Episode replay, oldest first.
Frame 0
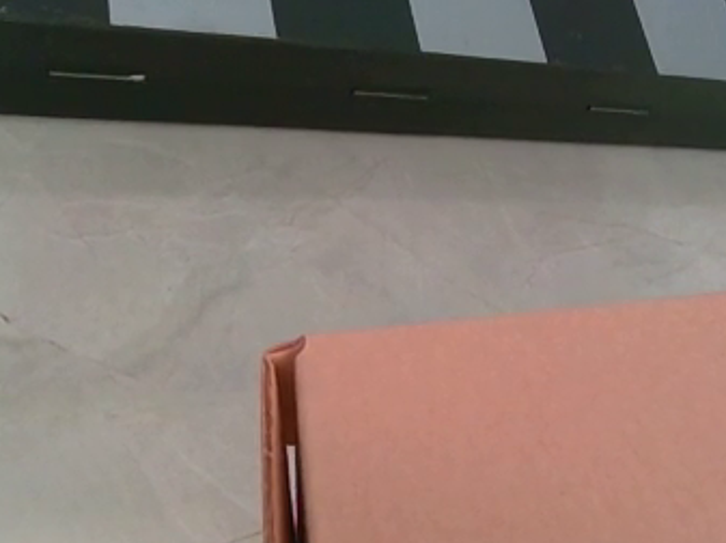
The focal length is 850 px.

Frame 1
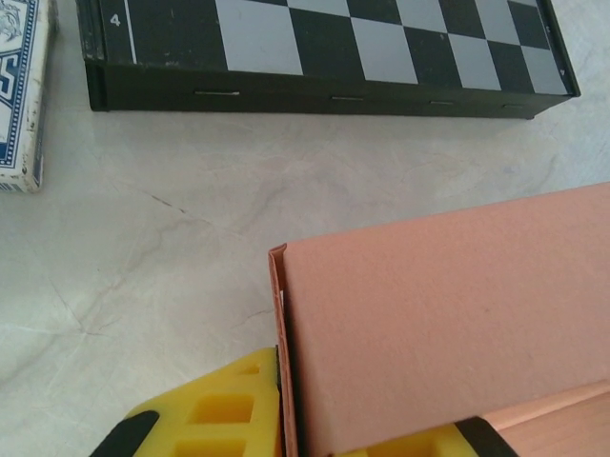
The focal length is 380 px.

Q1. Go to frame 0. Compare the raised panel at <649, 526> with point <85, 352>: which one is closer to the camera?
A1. Depth-wise, of the raised panel at <649, 526> and point <85, 352>, the nearer is the raised panel at <649, 526>.

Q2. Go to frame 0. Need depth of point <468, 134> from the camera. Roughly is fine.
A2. The distance between the lens and point <468, 134> is 0.27m.

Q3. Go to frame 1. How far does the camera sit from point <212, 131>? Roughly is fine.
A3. Point <212, 131> is at a depth of 0.21m.

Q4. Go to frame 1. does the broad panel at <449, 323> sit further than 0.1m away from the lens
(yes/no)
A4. no

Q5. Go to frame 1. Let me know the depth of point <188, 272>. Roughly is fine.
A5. Point <188, 272> appears at a camera distance of 0.19m.

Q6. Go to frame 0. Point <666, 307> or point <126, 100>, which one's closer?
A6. Measured from the camera, the closer of point <126, 100> and point <666, 307> is point <666, 307>.

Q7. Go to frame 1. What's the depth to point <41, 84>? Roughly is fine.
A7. Point <41, 84> appears at a camera distance of 0.16m.

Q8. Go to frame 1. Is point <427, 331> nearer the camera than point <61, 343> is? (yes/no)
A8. yes

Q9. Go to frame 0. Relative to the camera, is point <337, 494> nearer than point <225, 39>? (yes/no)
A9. yes

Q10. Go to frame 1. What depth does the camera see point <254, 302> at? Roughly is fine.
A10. The photo places point <254, 302> at a depth of 0.20m.

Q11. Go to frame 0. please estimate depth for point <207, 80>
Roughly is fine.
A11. Looking through the camera, point <207, 80> is about 0.21m away.

